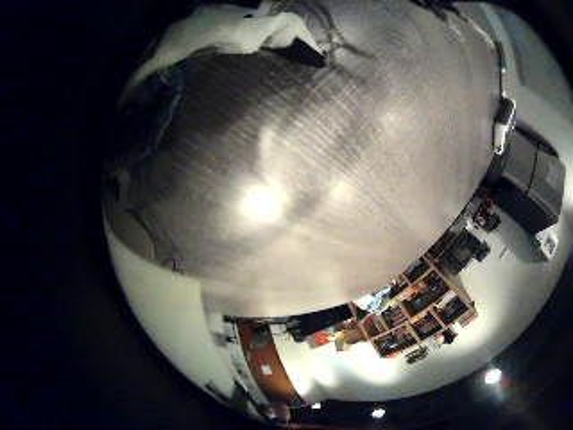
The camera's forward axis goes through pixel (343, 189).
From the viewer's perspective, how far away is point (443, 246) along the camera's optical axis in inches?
60.93

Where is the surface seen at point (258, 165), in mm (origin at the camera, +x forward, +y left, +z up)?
(68, 48, 13)

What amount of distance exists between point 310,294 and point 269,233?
0.594ft

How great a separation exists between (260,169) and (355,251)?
0.148m

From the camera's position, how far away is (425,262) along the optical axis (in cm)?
158.6

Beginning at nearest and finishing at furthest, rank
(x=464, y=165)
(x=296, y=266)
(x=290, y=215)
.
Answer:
1. (x=290, y=215)
2. (x=296, y=266)
3. (x=464, y=165)

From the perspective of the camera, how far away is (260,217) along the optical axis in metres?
0.084

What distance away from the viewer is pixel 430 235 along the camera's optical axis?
1.046 feet

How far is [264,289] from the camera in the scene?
13.4 cm

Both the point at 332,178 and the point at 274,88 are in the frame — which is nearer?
the point at 274,88

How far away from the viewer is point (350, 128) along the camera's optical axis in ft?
0.261

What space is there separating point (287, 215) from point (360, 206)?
64 millimetres

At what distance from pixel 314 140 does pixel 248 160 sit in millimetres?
39

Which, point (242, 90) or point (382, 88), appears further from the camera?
point (382, 88)

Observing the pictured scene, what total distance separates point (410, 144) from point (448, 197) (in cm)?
20.8

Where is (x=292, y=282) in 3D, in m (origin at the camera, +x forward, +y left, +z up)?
(0.148, 0.067, -0.122)

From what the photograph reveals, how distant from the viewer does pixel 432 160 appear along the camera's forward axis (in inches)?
5.41

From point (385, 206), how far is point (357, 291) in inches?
11.75

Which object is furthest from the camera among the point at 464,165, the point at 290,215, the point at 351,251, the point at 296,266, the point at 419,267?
the point at 419,267

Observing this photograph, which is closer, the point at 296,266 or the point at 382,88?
the point at 382,88

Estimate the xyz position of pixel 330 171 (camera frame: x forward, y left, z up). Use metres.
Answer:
(0.090, 0.009, 0.012)

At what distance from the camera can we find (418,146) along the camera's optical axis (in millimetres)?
114

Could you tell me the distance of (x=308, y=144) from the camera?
7.4cm
